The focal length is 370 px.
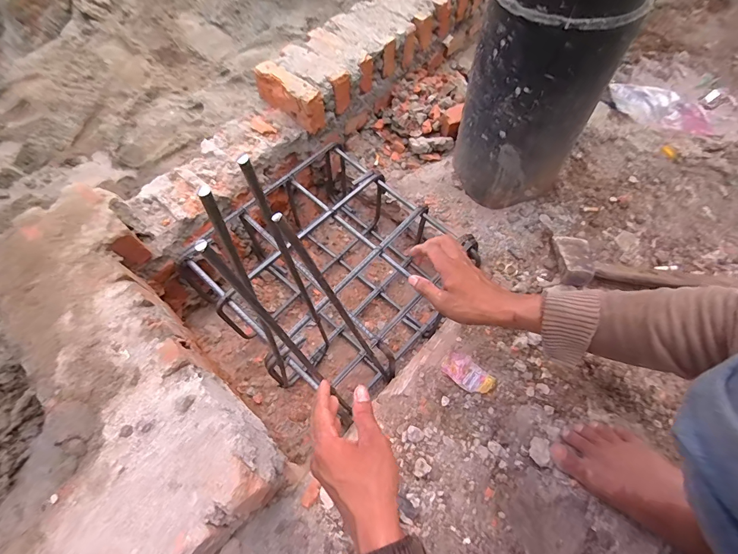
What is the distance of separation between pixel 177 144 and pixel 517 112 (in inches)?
32.20

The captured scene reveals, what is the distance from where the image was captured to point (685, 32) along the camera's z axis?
0.97 meters

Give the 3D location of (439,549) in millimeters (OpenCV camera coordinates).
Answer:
(95, 366, 497)

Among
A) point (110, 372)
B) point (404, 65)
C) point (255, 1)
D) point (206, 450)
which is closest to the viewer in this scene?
point (206, 450)

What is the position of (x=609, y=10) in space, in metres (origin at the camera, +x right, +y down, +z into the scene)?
(0.280, -0.310, 0.432)

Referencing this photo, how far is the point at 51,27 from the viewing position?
101.1 centimetres

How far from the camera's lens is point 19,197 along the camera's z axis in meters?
0.86

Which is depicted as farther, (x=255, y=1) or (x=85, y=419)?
(x=255, y=1)

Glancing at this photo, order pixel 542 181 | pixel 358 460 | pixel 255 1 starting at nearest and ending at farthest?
pixel 358 460
pixel 542 181
pixel 255 1

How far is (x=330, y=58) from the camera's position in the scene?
0.73 metres

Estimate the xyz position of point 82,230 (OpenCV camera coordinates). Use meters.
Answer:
(-0.421, -0.068, 0.543)

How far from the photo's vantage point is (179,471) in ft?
1.29

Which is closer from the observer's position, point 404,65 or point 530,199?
point 530,199

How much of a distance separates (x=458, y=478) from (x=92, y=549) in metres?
0.44

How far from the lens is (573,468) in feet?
1.67

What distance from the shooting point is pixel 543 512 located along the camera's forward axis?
50.5cm

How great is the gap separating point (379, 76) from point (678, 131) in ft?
2.16

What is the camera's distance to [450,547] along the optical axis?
496 millimetres

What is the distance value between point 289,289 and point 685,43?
1194 millimetres

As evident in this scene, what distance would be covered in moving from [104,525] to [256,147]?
62.0 centimetres

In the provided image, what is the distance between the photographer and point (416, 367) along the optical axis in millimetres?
633

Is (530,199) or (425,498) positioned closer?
(425,498)

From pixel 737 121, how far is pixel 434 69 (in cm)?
69.8
